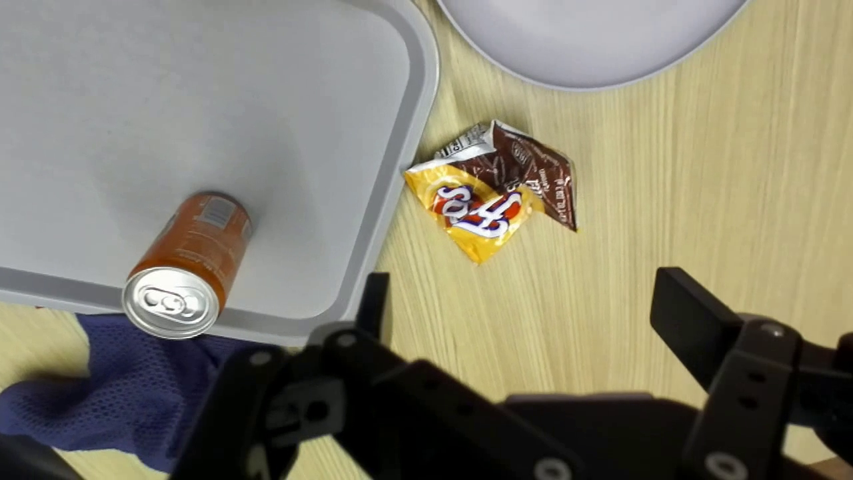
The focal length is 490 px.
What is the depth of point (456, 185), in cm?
37.0
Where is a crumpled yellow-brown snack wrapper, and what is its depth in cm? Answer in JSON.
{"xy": [460, 213], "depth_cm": 36.7}
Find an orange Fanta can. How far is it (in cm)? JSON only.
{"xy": [190, 243], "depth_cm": 30.3}
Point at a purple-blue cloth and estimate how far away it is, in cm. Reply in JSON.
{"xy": [133, 393], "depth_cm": 39.2}
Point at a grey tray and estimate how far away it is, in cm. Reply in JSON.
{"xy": [299, 133], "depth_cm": 35.7}
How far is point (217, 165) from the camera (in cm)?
36.0
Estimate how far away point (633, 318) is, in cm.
50.0
